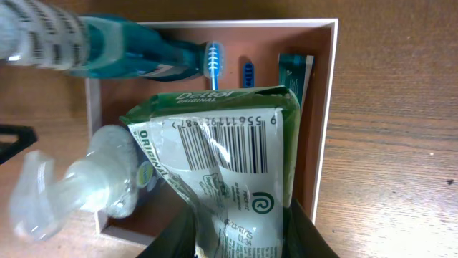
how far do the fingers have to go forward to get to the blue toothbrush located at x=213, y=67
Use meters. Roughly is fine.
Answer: approx. 0.17 m
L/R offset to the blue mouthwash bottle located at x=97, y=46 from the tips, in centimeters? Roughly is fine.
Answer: left by 8 cm
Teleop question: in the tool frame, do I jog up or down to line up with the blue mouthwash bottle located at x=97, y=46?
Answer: up
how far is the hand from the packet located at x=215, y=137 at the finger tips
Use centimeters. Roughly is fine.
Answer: approx. 4 cm
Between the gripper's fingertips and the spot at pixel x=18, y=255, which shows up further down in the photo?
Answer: the spot at pixel x=18, y=255
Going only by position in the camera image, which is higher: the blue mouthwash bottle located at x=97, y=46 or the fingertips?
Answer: the blue mouthwash bottle located at x=97, y=46
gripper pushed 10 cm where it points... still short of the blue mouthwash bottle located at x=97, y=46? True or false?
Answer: false
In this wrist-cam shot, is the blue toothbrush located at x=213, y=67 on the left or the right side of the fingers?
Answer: left
